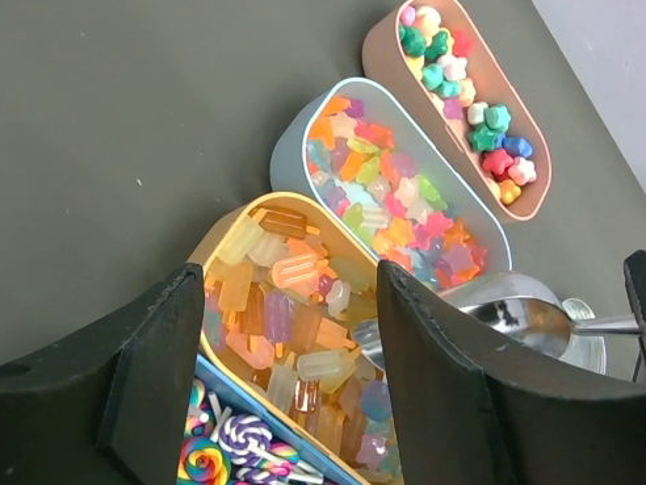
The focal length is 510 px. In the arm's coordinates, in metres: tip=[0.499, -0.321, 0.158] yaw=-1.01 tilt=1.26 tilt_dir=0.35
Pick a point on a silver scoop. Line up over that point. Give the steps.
Silver scoop: at (512, 302)
Where the gripper would land: (146, 320)
Offset right in the image ≈ 0.160 m
Offset up in the image ≈ 0.010 m
Image right, in the arm's axes = (cos(yaw), sin(yaw)) = (cos(-1.01), sin(-1.01)) = (0.532, -0.847)
Image up, in the arm's axes = (-sin(yaw), cos(yaw)) = (0.847, 0.532)
Move = offset right · image right + offset up · image up = 0.160 · (0.532, -0.847) + 0.010 · (0.847, 0.532) = (0.094, -0.130) m
Target = tip + move = (0.499, -0.321) + (0.094, -0.130) = (0.593, -0.451) m
Length of the move = √(0.094² + (-0.130)²) = 0.160 m
Lined up before the move (within 0.02 m)? 0.160 ≥ 0.02, so no
